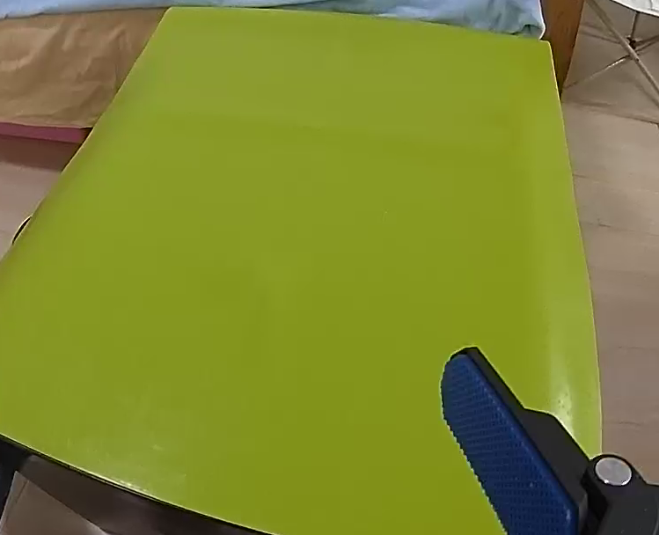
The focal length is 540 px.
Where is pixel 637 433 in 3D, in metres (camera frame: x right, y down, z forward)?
(0.469, 0.252, 0.689)

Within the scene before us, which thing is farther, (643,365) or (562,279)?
(643,365)

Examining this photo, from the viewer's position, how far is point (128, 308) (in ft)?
1.165

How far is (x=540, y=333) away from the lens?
0.358 meters

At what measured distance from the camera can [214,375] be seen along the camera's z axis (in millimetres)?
329

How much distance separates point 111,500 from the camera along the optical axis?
0.356m

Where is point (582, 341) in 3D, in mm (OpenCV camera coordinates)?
(185, 56, 359)

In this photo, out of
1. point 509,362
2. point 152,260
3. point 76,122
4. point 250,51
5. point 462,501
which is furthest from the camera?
point 76,122

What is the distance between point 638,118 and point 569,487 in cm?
136.6

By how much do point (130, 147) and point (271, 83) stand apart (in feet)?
0.529

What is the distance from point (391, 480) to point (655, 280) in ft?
2.624

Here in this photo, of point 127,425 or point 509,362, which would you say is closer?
point 127,425

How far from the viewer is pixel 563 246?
41.3 centimetres

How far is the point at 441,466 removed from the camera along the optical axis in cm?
29.8

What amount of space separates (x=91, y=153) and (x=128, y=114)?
0.062 meters

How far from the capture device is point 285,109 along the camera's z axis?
50.0 centimetres

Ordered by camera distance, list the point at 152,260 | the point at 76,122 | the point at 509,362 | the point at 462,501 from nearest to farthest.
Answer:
1. the point at 462,501
2. the point at 509,362
3. the point at 152,260
4. the point at 76,122

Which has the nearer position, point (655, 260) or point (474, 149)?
point (474, 149)

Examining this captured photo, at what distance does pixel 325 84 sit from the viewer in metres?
0.528

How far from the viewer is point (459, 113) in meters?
0.503

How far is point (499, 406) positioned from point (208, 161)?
1.310 feet

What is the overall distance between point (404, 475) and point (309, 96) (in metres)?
0.366

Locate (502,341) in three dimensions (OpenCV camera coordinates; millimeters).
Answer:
(118, 51, 352)
